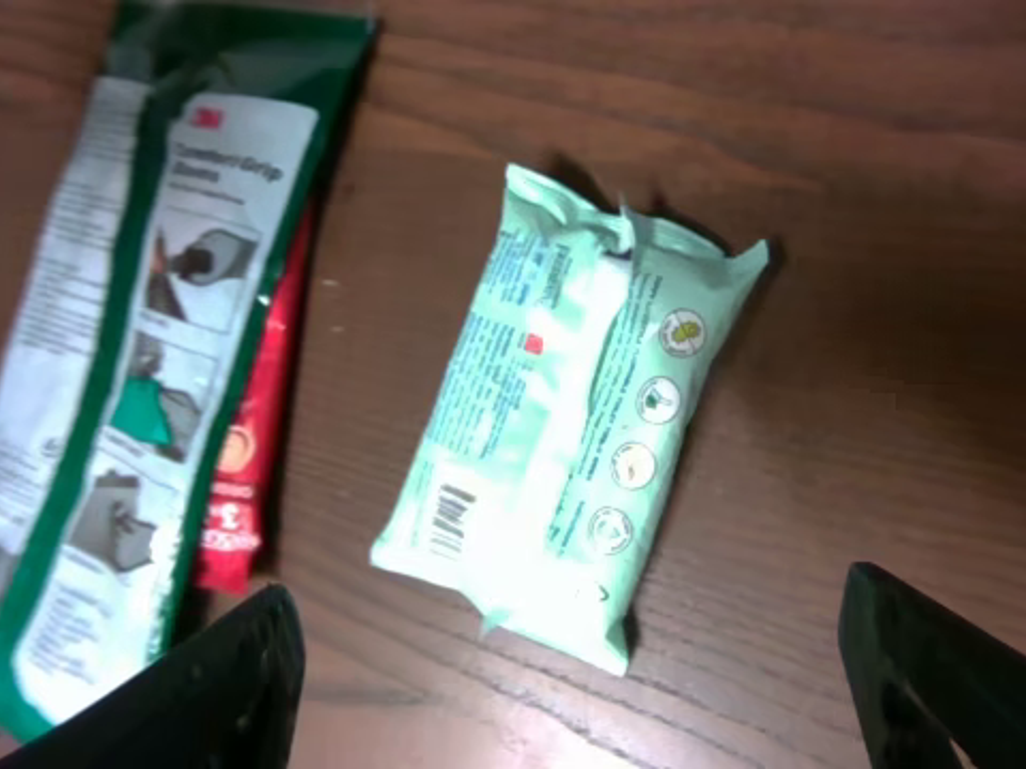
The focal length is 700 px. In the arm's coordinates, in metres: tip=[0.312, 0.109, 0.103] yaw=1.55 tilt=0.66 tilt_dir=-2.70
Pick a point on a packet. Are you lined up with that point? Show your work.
Packet: at (39, 626)
Where the gripper would land if lowered vertically: (682, 561)
Offset right in the picture ≈ -0.237 m
Offset up in the picture ≈ -0.032 m
Picture right, in the arm's axes = (cos(yaw), sin(yaw)) = (cos(1.55), sin(1.55)) = (0.021, 1.000)
Picture up, in the arm's axes = (-sin(yaw), cos(yaw)) = (-1.000, 0.021)
Move = offset right × picture right + offset up × picture up = -0.237 × (0.021, 1.000) + (-0.032) × (-1.000, 0.021) = (0.027, -0.238) m
Goal = tip + move = (0.312, 0.109) + (0.027, -0.238) = (0.339, -0.129) m
Length of the move = √(0.027² + (-0.238)²) = 0.240 m
Lined up (within 0.02 m)? 0.240 ≥ 0.02, so no
